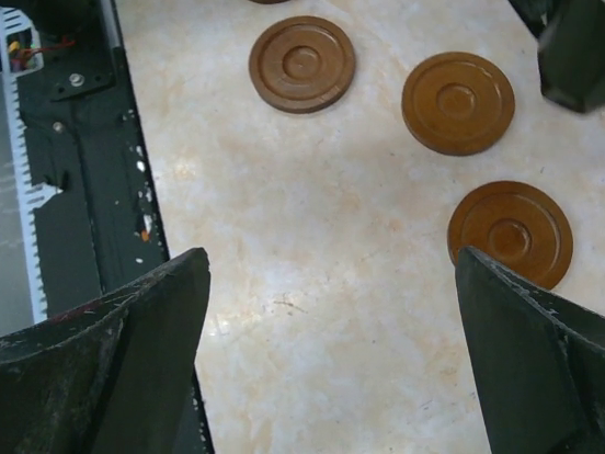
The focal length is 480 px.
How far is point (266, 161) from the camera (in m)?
0.468
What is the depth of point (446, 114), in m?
0.464
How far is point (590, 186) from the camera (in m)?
0.442
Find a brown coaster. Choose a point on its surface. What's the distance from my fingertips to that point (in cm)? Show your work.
Where the fingertips would meet: pixel (331, 259), depth ≈ 14.9 cm
Brown coaster: pixel (458, 98), depth ≈ 46.9 cm
Forward = object depth - fingertip depth = 46.9 - 14.9 = 32.0 cm
Right of the fingertips ≈ 11.7 cm
Down from the fingertips ≈ -11.5 cm
Total distance = √(forward² + right² + down²) = √(32.0² + 11.7² + (-11.5)²) = 36.0 cm
